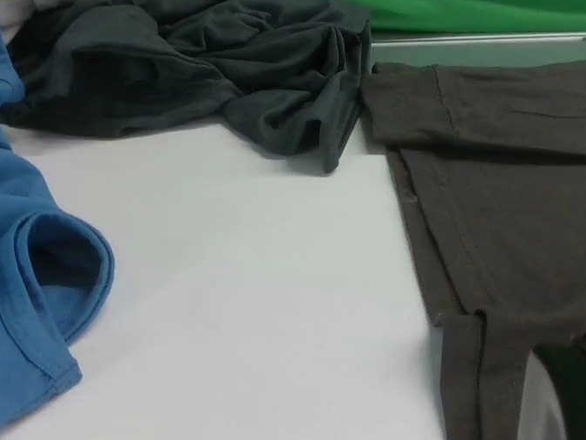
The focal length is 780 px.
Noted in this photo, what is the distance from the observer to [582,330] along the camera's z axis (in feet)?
1.160

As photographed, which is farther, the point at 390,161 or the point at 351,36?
the point at 351,36

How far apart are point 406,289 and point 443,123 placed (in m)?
0.160

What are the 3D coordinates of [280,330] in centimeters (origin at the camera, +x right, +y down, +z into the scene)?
(-0.5, 5.0, 35.2)

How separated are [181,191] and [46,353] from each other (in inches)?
5.89

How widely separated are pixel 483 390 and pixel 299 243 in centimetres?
12.7

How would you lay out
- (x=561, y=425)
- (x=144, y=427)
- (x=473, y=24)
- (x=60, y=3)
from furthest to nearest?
1. (x=473, y=24)
2. (x=60, y=3)
3. (x=144, y=427)
4. (x=561, y=425)

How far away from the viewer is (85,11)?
0.505m

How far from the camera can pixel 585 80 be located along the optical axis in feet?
1.833

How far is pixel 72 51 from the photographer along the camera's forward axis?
1.515 feet

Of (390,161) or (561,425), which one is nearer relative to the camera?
(561,425)

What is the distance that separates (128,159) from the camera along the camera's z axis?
47.7 centimetres

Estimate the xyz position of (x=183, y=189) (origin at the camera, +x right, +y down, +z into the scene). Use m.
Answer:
(-0.063, -0.018, 0.449)

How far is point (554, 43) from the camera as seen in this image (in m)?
0.632

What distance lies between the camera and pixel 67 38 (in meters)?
0.469

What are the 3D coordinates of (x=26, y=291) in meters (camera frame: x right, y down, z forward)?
(-0.113, 0.030, 0.335)

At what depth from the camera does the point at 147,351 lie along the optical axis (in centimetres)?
34.2

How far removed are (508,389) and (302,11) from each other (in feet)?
1.034

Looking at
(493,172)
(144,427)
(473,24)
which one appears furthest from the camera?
(473,24)

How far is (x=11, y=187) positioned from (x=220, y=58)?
173mm

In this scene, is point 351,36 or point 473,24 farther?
point 473,24

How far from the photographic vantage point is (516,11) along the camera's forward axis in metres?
0.638

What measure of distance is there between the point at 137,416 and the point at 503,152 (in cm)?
28.0
